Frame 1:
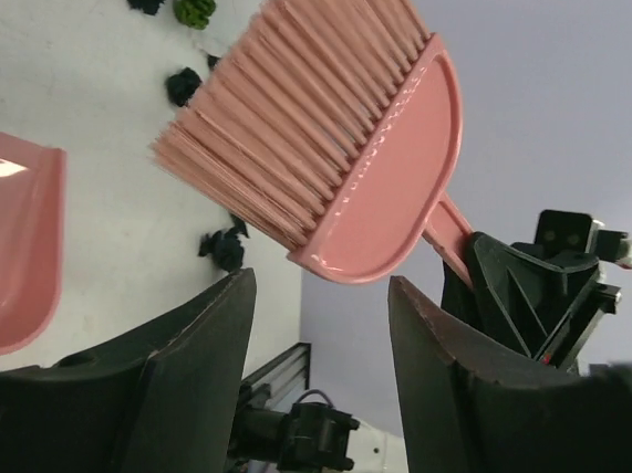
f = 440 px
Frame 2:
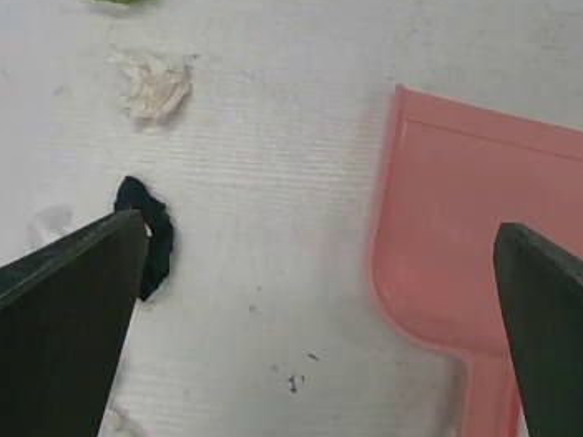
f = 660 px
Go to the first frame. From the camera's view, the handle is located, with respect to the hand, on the right.
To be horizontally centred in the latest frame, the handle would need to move left.
